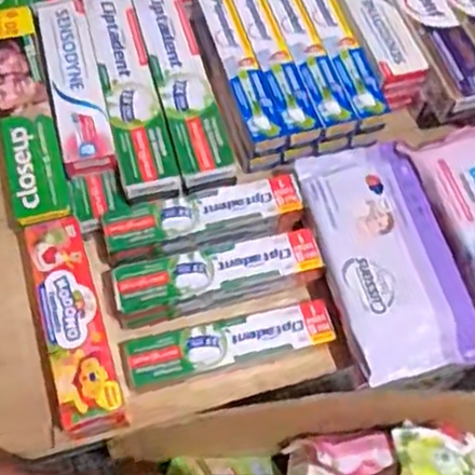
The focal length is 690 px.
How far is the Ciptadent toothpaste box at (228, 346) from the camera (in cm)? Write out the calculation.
Edges: (124, 369), (331, 317)
Actual size ≈ 17.3 cm
Size in pixels = sqrt((331 - 124)^2 + (369 - 317)^2) = 213 px
Depth = focal length * actual size / size in pixels = 690 * 17.3 / 213 = 56.0 cm
